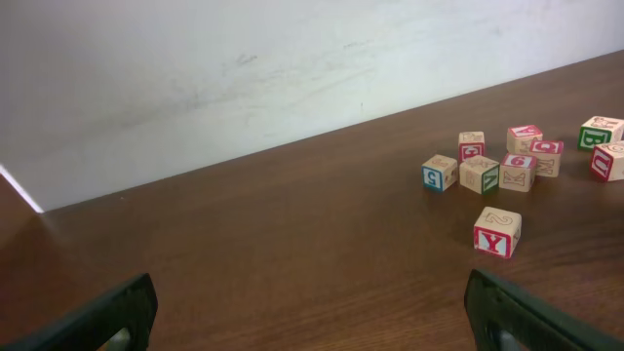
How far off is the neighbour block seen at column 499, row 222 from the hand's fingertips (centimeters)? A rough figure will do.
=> 25 cm
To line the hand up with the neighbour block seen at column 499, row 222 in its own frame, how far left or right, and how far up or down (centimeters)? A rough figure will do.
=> right 17 cm / down 9 cm
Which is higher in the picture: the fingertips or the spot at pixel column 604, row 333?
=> the fingertips
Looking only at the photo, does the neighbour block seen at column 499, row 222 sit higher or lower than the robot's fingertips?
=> higher
